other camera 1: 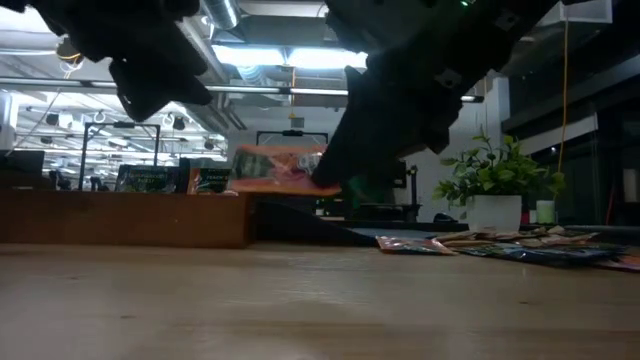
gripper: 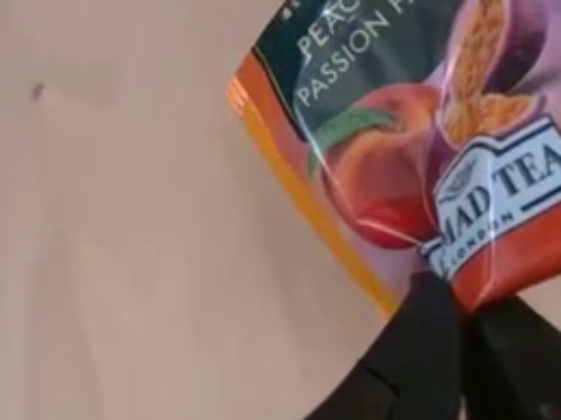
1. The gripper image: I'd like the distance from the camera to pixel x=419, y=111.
About 10.5cm
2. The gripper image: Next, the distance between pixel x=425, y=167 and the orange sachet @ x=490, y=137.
About 1.2cm
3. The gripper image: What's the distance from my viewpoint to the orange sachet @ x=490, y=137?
About 9.5cm
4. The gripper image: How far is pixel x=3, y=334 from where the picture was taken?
About 18.0cm
